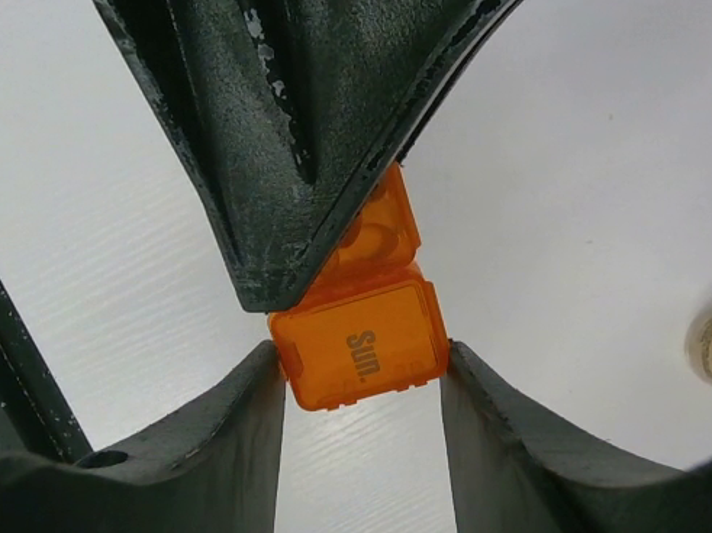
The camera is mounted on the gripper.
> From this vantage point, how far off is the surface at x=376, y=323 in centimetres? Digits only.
13.2
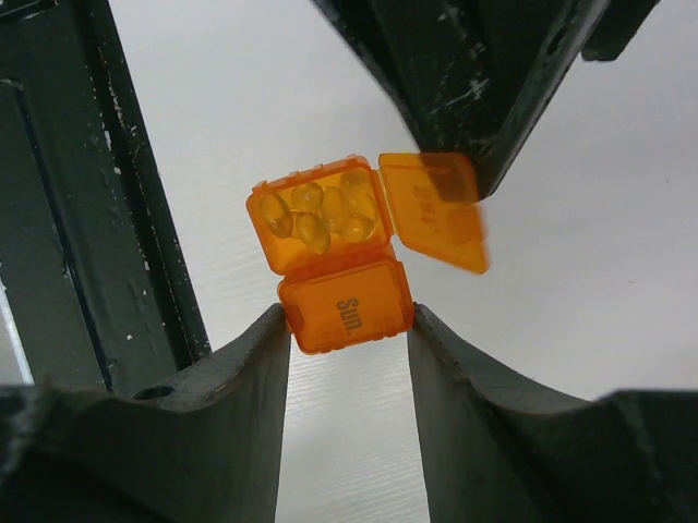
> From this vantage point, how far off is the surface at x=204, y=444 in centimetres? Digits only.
6.1
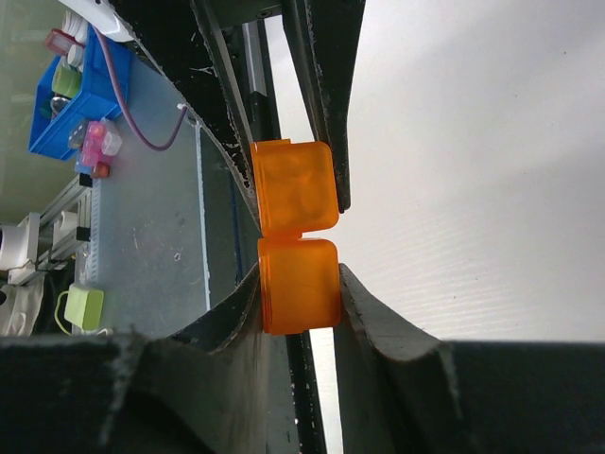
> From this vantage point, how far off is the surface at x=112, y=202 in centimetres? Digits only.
71.5
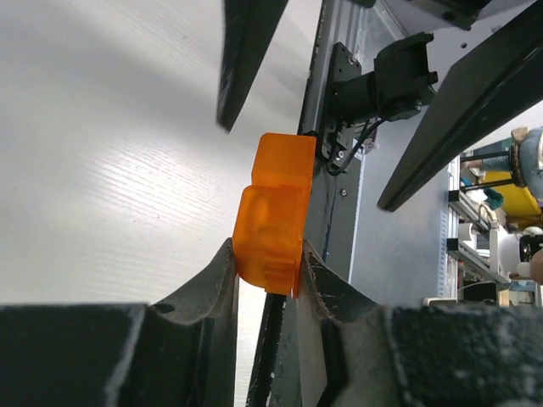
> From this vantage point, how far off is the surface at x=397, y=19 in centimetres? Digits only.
68.5
